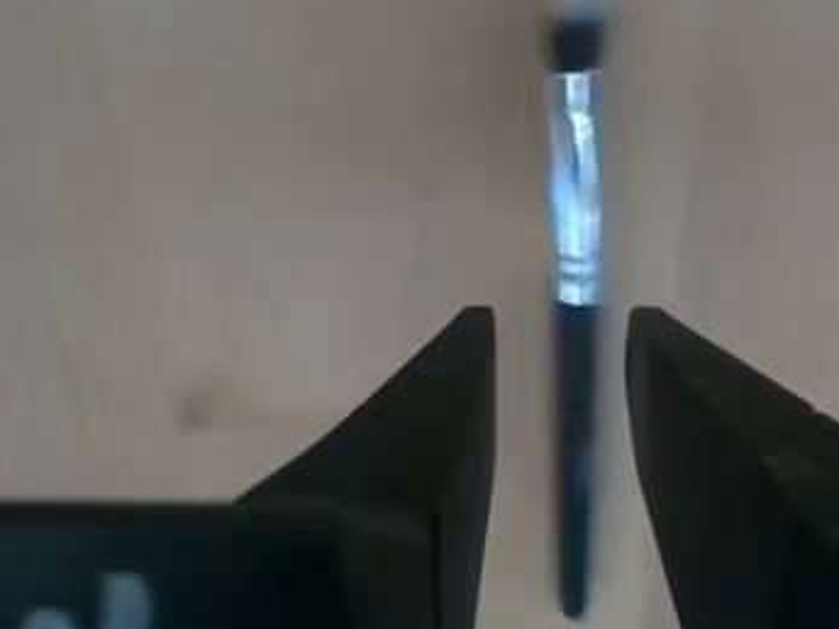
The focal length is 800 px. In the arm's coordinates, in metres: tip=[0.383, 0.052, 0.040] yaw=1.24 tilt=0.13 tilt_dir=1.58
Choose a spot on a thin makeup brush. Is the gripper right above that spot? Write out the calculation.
Thin makeup brush: at (571, 257)
Going straight down, the gripper lands at: (517, 276)
Error right in the image ≈ 0.009 m
Error up in the image ≈ 0.003 m
Image right, in the arm's axes = (cos(yaw), sin(yaw)) = (cos(1.24), sin(1.24)) = (0.325, 0.946)
Image up, in the arm's axes = (-sin(yaw), cos(yaw)) = (-0.946, 0.325)
Move = error right × image right + error up × image up = 0.009 × (0.325, 0.946) + 0.003 × (-0.946, 0.325) = (0.000, 0.009) m
Goal = tip + move = (0.383, 0.052) + (0.000, 0.009) = (0.383, 0.061) m
Length of the move = √(0.000² + 0.009²) = 0.009 m
Lined up (within 0.02 m)? 0.009 < 0.02, so yes
